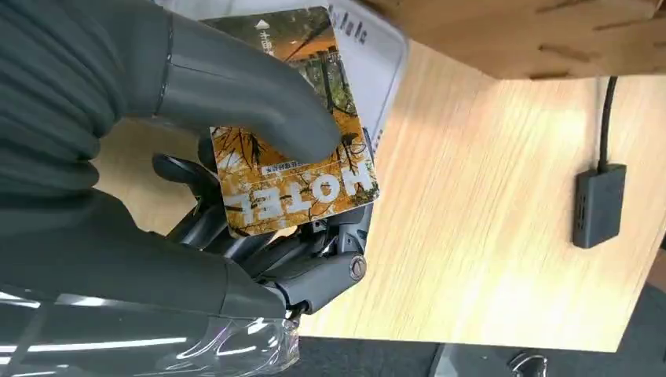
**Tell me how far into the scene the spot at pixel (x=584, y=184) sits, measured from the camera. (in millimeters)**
300 millimeters

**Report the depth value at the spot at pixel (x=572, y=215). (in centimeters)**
31.4 centimeters

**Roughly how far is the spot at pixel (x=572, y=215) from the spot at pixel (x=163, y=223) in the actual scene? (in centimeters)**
34.1 centimeters

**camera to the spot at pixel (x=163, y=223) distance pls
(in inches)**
7.5 inches

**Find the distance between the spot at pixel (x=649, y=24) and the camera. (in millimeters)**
123 millimeters

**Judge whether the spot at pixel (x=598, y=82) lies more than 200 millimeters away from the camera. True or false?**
true

